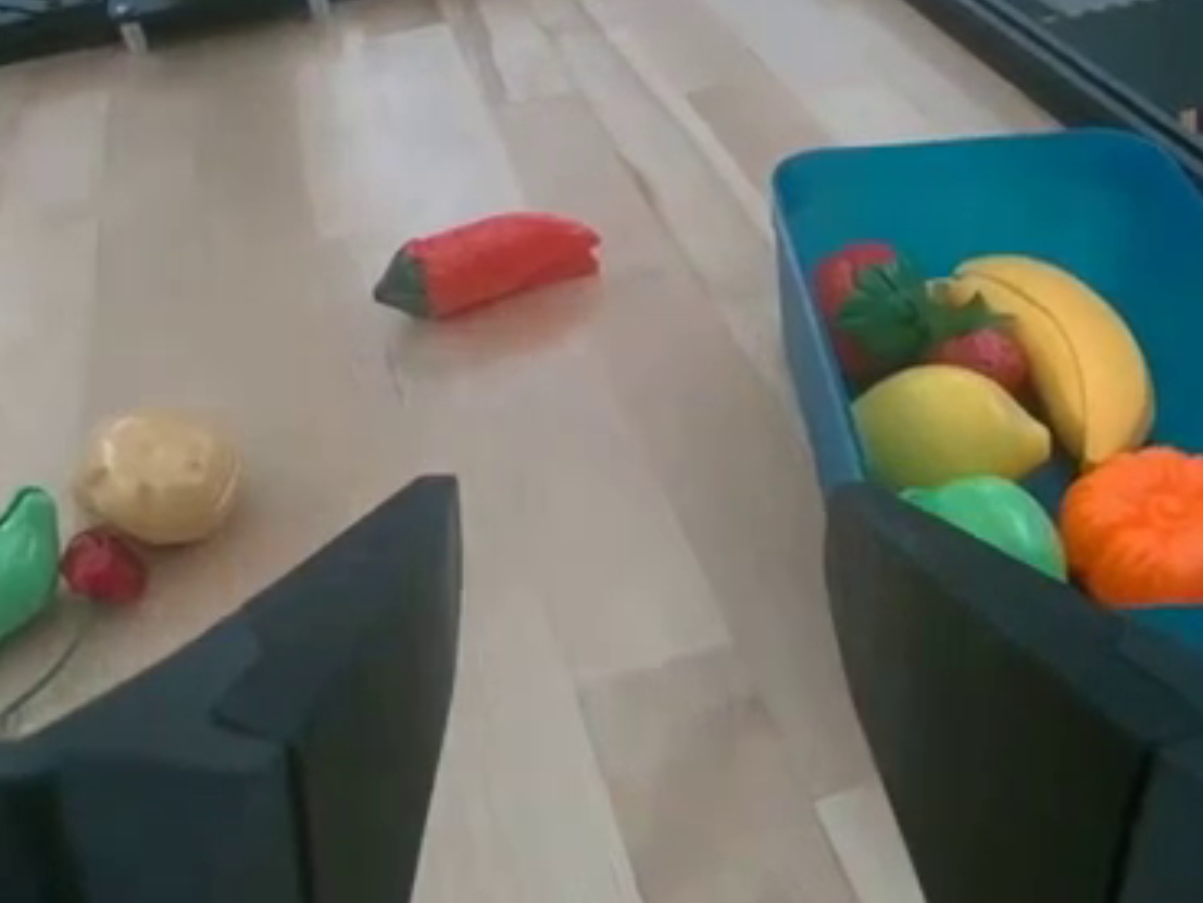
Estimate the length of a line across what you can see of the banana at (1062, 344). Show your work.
Real size ≈ 3.3 cm
Edges: (1031, 369), (1111, 307)
Apparent size = √((1111 − 1031)² + (369 − 307)²) = 101 px
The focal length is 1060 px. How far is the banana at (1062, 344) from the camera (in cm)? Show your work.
Depth = focal length × real size ÷ apparent size = 1060 × 3.3 ÷ 101 = 34.6 cm
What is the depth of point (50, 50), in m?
0.62
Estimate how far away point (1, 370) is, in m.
0.41
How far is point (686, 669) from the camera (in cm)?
29.0
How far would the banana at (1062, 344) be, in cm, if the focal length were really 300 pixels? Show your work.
Depth = focal length × real size ÷ apparent size = 300 × 3.3 ÷ 101 = 9.8 cm
